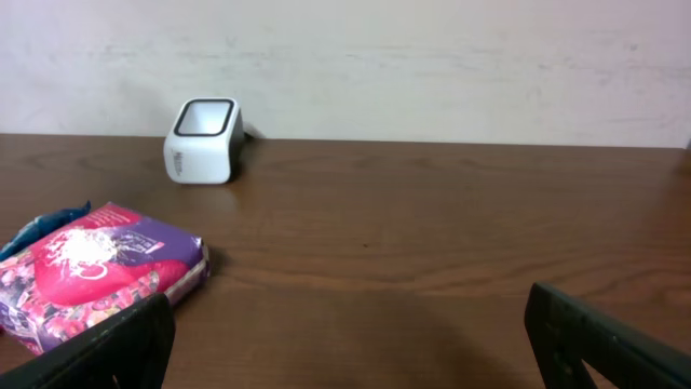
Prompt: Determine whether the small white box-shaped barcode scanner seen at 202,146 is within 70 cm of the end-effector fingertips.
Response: Yes

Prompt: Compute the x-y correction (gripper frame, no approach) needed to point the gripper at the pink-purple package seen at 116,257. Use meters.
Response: 0.174 m to the left; 0.084 m down

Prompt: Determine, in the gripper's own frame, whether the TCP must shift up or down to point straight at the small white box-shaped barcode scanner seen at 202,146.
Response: Down

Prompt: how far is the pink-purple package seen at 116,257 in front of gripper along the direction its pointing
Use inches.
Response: 5.8 in

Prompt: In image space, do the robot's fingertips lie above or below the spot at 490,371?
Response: Above

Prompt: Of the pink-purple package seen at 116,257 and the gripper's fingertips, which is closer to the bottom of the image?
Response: The gripper's fingertips

